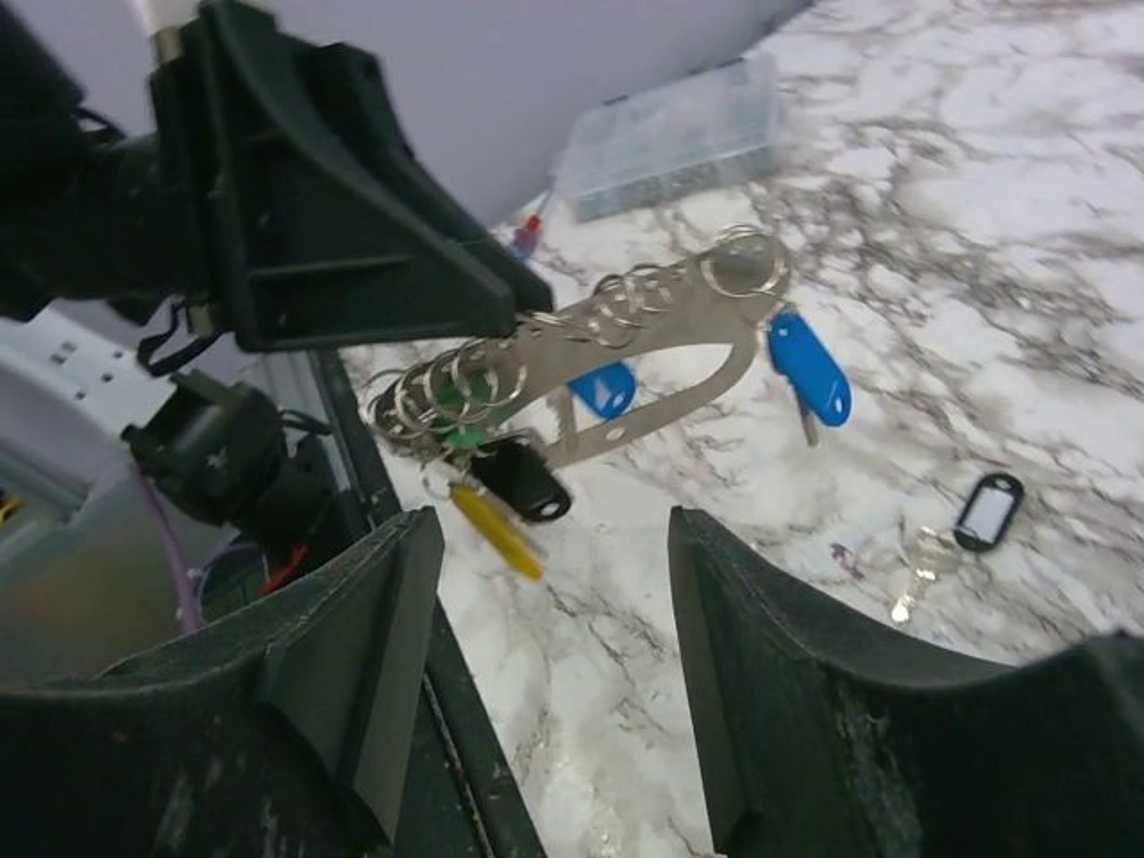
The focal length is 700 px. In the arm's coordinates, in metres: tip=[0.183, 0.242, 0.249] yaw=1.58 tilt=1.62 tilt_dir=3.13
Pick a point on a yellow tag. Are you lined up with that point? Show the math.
Yellow tag: at (474, 508)
Going straight down, the gripper lands at: (768, 812)
Offset right in the image ≈ -0.048 m
Offset up in the image ≈ 0.050 m
Image right, in the arm's axes = (cos(yaw), sin(yaw)) = (cos(1.58), sin(1.58)) = (-0.009, 1.000)
Image up, in the arm's axes = (-sin(yaw), cos(yaw)) = (-1.000, -0.009)
Move = offset right * image right + offset up * image up = -0.048 * (-0.009, 1.000) + 0.050 * (-1.000, -0.009) = (-0.050, -0.048) m
Goal = tip + move = (0.183, 0.242) + (-0.050, -0.048) = (0.133, 0.194) m
Length of the move = sqrt((-0.050)^2 + (-0.048)^2) = 0.069 m
Lined up (within 0.02 m)? 0.069 >= 0.02, so no
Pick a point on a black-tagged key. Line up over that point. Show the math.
Black-tagged key: at (513, 472)
Going straight down, the gripper lands at: (768, 812)
Offset right in the image ≈ -0.030 m
Offset up in the image ≈ 0.052 m
Image right, in the arm's axes = (cos(yaw), sin(yaw)) = (cos(1.58), sin(1.58)) = (-0.009, 1.000)
Image up, in the arm's axes = (-sin(yaw), cos(yaw)) = (-1.000, -0.009)
Move = offset right * image right + offset up * image up = -0.030 * (-0.009, 1.000) + 0.052 * (-1.000, -0.009) = (-0.052, -0.030) m
Goal = tip + move = (0.183, 0.242) + (-0.052, -0.030) = (0.131, 0.212) m
Length of the move = sqrt((-0.052)^2 + (-0.030)^2) = 0.060 m
Lined up before moving (within 0.02 m)? 0.060 >= 0.02, so no
